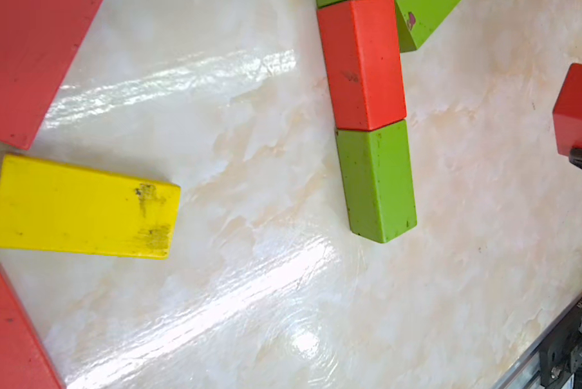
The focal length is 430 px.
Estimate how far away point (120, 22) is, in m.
0.171
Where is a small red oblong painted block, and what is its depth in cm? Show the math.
Location: (356, 24)
Edge pixels: (326, 69), (399, 60)
Size in the image = √((399 − 326)² + (69 − 60)²) = 74 px
Actual size ≈ 3.9 cm
Depth = focal length × actual size / size in the image = 430 × 3.9 / 74 = 22.7 cm
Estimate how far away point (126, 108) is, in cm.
17.8
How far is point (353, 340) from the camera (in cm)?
28.0
